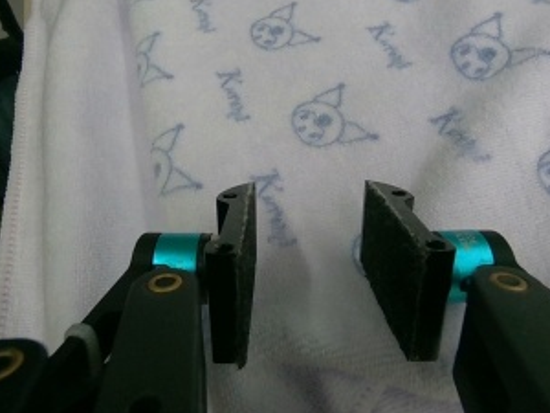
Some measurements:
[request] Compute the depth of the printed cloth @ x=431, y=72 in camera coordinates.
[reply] 0.158 meters
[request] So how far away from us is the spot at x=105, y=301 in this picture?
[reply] 0.072 meters
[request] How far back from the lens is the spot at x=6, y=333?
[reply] 0.105 meters
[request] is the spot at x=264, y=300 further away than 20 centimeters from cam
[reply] nope
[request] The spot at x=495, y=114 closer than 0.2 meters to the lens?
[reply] yep
